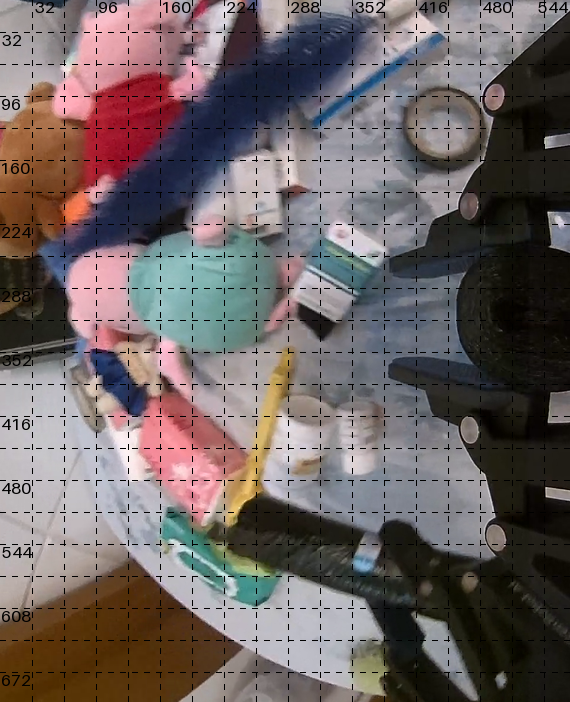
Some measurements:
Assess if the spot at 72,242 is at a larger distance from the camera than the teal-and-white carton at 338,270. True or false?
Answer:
True
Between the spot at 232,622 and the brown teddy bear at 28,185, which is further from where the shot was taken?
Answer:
spot at 232,622
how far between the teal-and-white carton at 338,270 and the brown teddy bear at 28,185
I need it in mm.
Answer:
311
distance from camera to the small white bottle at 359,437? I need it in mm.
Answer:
246
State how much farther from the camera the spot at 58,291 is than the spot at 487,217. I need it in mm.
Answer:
408
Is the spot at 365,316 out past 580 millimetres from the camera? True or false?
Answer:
False
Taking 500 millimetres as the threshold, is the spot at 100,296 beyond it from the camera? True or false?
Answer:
False
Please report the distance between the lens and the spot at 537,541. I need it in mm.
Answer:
51
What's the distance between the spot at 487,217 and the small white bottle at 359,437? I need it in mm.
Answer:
199
